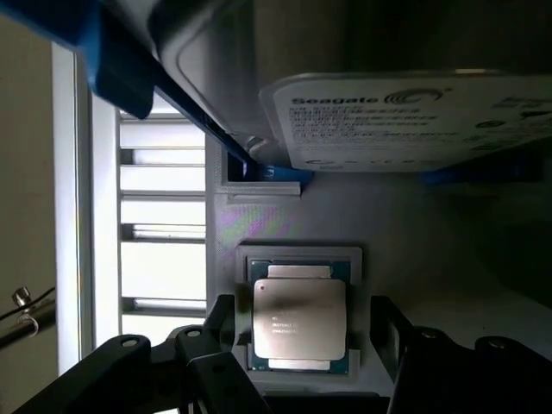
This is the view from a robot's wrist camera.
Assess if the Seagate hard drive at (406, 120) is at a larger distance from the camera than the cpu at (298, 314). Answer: no
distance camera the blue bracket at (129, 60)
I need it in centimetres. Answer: 4.2 centimetres.
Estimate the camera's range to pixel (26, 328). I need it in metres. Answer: Looks like 0.363 metres.
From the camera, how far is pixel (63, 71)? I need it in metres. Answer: Close to 0.176 metres.
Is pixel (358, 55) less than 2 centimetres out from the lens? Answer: no
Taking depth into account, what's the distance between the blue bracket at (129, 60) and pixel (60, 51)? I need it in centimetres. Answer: approx 17.6 centimetres
